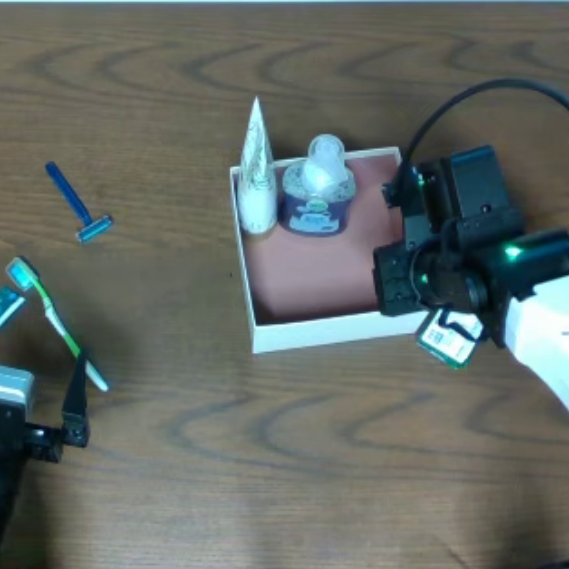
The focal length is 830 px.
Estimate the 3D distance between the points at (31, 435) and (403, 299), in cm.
34.6
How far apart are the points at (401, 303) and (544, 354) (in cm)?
21.4
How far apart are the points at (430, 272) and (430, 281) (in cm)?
0.8
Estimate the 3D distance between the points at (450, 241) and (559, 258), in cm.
14.5
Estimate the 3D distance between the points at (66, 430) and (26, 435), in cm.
3.9
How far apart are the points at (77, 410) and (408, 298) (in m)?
0.31
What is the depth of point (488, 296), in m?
0.58
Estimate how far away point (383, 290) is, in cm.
74.3
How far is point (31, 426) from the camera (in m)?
0.74
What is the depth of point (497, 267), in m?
0.57
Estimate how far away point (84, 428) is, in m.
0.72
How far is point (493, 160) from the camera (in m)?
0.62
